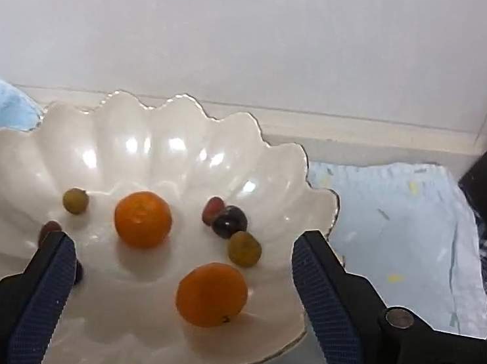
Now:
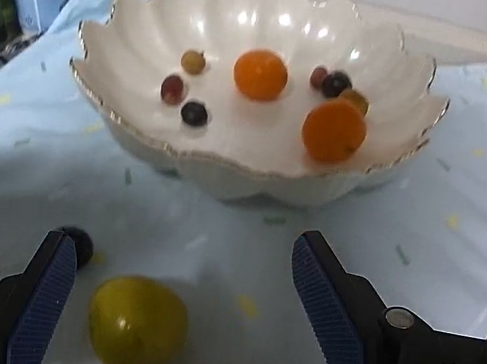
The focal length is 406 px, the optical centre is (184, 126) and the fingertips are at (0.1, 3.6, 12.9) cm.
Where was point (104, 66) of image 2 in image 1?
out of view
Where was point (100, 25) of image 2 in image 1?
out of view
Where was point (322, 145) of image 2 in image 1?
[196, 316]
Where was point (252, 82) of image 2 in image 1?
[131, 232]
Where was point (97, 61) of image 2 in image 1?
out of view
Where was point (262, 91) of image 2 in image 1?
[144, 240]
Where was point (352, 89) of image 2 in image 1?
[246, 230]
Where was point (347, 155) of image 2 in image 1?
[226, 324]
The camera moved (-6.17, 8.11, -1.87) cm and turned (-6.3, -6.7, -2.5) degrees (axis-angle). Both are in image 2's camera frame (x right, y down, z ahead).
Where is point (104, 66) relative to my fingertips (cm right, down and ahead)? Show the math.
Same point in image 1: out of view, so can't triangulate
Depth by eye ≈ 30.7 cm
Right of the camera ≈ -6.2 cm
Down from the camera ≈ -4.6 cm
Offset = (right, down, depth) - fingertips = (-6.2, -4.6, 30.7) - (0.1, 3.6, 12.9) = (-6.3, -8.2, 17.8) cm
Between the fingers? no
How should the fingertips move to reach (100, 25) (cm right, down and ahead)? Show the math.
Same point in image 1: out of view, so can't triangulate
Depth by eye ≈ 32.2 cm
Right of the camera ≈ -6.9 cm
Down from the camera ≈ -8.3 cm
Offset = (right, down, depth) - fingertips = (-6.9, -8.3, 32.2) - (0.1, 3.6, 12.9) = (-7.0, -11.9, 19.3) cm
Between the fingers? no
